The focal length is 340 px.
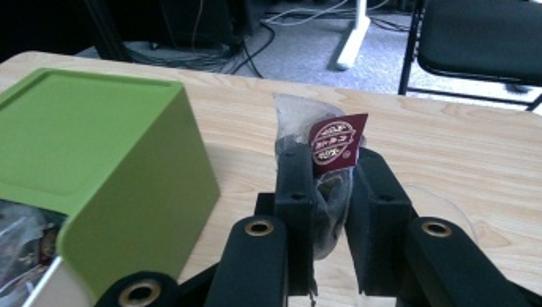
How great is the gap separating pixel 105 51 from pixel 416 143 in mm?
1491

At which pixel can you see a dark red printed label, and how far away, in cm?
(337,147), 9.6 cm

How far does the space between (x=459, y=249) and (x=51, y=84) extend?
1.018ft

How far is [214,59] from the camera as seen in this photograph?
1.759m

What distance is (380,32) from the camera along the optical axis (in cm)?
178.9

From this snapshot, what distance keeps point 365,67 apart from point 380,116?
1265mm

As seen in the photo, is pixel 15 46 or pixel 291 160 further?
pixel 15 46

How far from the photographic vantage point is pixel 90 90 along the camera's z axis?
0.884 ft

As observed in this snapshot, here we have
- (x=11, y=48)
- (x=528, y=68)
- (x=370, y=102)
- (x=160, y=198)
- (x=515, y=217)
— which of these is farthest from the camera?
(x=11, y=48)

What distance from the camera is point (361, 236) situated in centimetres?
8.3

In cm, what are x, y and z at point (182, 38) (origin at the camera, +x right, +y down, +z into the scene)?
(-38.6, -50.4, 154.4)

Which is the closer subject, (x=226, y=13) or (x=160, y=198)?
(x=160, y=198)

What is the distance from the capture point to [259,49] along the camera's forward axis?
5.870 feet

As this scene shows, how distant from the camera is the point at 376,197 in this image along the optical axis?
0.252 ft

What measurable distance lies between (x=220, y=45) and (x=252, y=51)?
16.6 centimetres

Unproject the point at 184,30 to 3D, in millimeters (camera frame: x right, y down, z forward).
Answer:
(-374, -531, 1521)

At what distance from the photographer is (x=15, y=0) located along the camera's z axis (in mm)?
1200

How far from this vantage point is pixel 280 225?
0.073m
